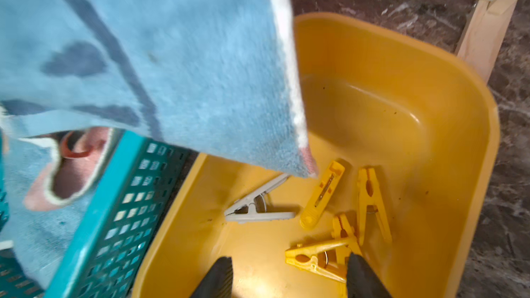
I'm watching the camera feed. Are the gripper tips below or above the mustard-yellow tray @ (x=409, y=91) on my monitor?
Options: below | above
below
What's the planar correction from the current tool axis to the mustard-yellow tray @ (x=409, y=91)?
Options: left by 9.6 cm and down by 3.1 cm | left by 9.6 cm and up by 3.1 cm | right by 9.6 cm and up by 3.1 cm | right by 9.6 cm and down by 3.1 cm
right by 9.6 cm and up by 3.1 cm
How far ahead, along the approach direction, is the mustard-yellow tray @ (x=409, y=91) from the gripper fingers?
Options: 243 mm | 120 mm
120 mm
